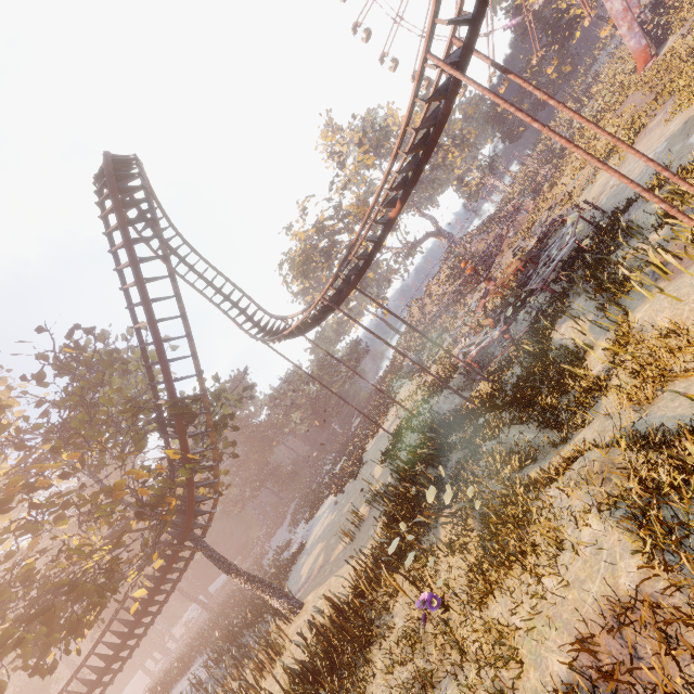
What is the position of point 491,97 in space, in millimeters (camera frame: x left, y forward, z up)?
(-4012, 9617, 6927)

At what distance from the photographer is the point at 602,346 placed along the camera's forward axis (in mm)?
10602

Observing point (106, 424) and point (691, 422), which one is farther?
point (106, 424)

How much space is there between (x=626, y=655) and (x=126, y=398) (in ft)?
56.5

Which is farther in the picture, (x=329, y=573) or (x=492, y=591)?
(x=329, y=573)

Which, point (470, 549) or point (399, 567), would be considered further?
point (399, 567)

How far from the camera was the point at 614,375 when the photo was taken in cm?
1031

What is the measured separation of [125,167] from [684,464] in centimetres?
2154

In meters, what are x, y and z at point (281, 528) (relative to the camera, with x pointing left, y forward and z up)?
(11.56, 61.16, -32.01)

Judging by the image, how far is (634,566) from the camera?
4.86 meters

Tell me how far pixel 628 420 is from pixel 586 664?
5233 millimetres

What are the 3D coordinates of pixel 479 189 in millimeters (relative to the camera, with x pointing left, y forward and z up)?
(-29357, 76688, 34869)

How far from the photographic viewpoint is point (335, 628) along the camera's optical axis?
39.4 ft

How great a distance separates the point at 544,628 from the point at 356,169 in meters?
58.7

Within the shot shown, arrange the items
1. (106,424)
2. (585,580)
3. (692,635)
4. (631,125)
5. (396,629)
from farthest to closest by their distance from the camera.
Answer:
1. (631,125)
2. (106,424)
3. (396,629)
4. (585,580)
5. (692,635)

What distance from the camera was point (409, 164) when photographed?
527 inches

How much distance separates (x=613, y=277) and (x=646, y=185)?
584 cm

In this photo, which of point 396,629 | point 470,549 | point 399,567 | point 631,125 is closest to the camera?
point 470,549

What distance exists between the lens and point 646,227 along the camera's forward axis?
1452 centimetres

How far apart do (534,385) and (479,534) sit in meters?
7.37

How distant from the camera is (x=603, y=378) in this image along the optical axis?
10461 millimetres

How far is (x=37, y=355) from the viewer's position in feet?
55.1

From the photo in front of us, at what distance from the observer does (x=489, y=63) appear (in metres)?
10.8
